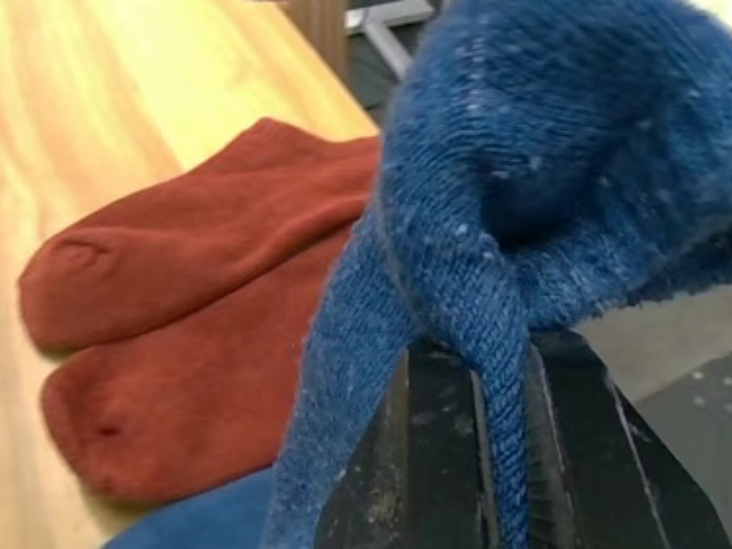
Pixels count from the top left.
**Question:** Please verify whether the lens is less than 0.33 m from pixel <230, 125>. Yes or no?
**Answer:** no

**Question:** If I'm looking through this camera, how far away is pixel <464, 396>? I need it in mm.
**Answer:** 75 mm

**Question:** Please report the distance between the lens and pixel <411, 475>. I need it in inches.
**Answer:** 2.6 in

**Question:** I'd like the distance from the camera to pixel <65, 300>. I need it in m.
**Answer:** 0.317 m

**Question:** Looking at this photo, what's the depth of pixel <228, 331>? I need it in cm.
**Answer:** 31.8 cm

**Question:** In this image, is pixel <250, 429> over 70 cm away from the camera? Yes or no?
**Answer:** no

